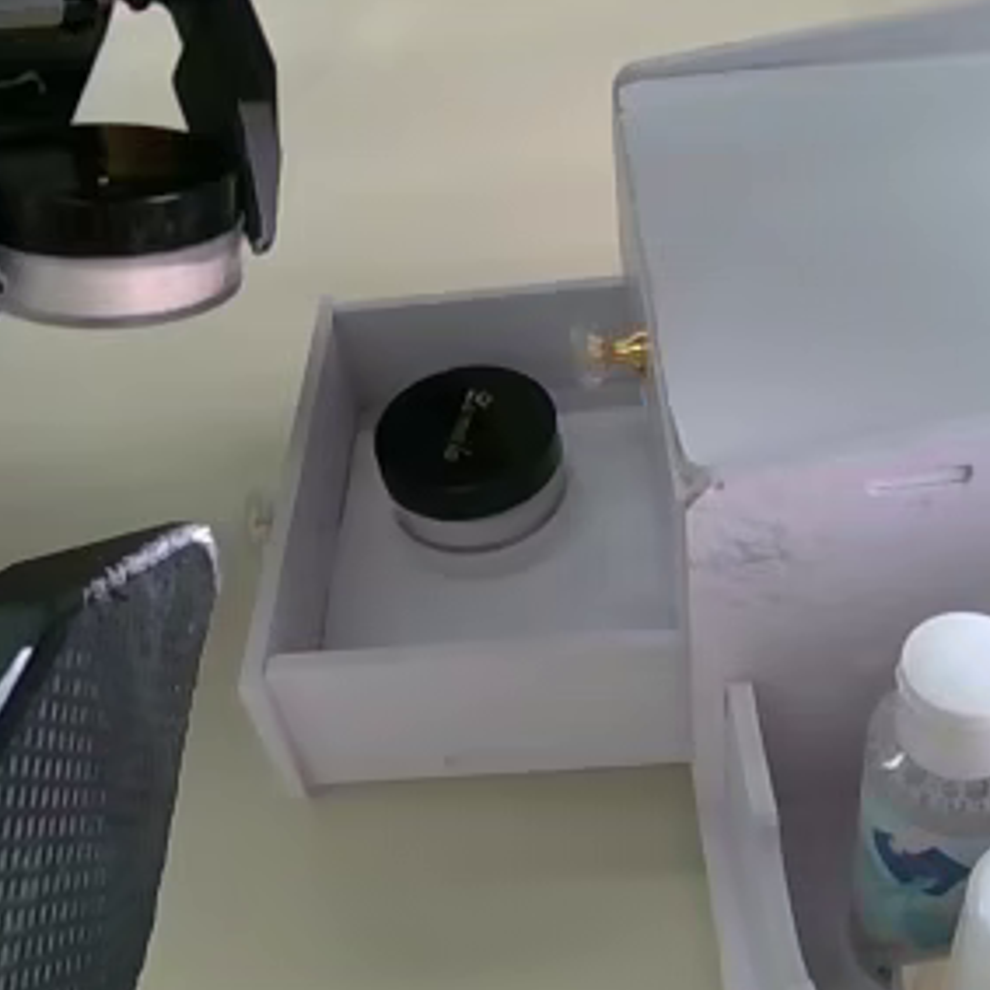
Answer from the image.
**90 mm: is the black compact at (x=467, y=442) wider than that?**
no

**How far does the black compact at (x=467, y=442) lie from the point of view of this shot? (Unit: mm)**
Relative to the camera, the black compact at (x=467, y=442) sits at a depth of 382 mm.

